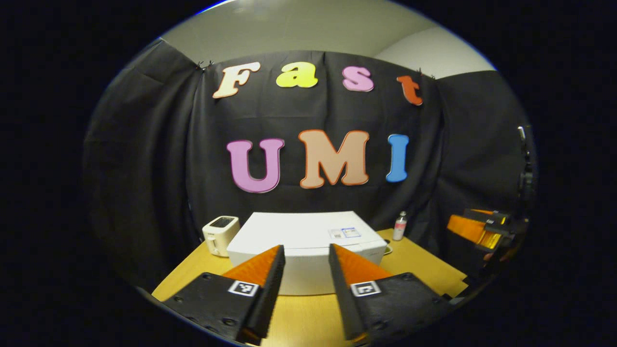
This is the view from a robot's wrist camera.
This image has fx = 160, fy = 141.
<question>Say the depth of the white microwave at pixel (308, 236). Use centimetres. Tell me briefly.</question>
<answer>38.0 cm from the camera.</answer>
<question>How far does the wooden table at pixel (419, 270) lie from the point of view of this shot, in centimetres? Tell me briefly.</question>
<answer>36.5 cm, roughly.</answer>
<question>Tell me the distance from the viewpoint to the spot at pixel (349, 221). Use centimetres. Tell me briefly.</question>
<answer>Maybe 47.4 cm.</answer>
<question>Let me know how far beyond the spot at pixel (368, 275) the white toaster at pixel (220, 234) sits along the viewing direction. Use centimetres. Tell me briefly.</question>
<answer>By about 43.2 cm.</answer>
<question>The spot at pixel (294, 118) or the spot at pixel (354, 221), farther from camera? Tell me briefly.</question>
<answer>the spot at pixel (294, 118)</answer>
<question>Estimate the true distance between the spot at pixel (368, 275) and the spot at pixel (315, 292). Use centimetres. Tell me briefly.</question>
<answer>approx 39.5 cm</answer>
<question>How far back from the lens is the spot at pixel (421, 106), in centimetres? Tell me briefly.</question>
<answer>About 74.9 cm.</answer>
